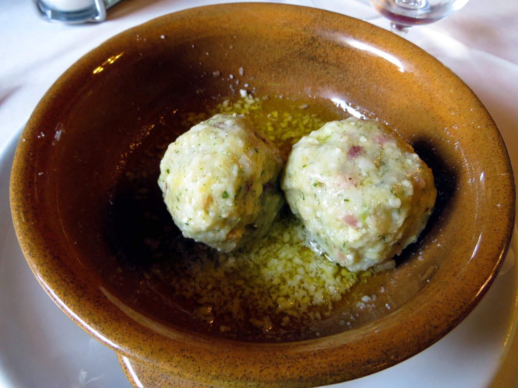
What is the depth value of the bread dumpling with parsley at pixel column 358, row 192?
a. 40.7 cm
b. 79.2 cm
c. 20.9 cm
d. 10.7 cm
c. 20.9 cm
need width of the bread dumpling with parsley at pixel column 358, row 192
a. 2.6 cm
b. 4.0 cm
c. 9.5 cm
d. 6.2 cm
d. 6.2 cm
